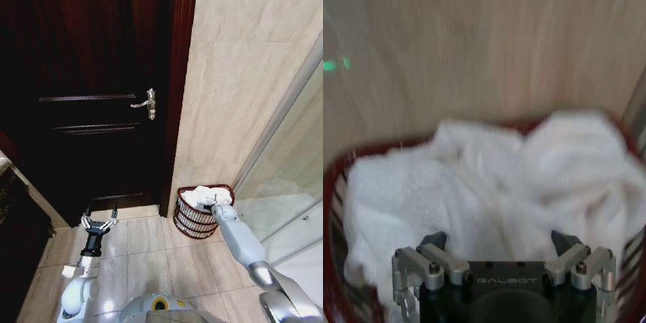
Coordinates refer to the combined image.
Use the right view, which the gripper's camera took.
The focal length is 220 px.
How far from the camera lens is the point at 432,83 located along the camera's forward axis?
0.257 meters

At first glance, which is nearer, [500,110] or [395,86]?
[395,86]

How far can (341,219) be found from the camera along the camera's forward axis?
26.2cm

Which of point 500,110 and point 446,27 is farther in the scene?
point 500,110

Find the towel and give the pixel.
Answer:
[500,203]

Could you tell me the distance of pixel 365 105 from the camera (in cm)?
25.5

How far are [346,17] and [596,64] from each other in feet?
0.951

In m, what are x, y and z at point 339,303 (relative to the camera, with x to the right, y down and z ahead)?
(-0.140, 0.104, 0.212)

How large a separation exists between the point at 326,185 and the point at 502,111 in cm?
22.5

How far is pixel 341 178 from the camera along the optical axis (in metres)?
0.273

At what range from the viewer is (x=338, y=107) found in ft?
0.819

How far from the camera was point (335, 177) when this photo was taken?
0.881 feet

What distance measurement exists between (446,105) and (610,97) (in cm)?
24.6

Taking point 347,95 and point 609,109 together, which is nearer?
point 347,95

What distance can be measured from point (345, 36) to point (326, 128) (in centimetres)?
9.5

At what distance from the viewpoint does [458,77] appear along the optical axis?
25.9 cm

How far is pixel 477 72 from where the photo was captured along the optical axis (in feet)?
0.856

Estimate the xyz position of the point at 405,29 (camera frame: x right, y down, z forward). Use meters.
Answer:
(-0.079, -0.099, 0.219)
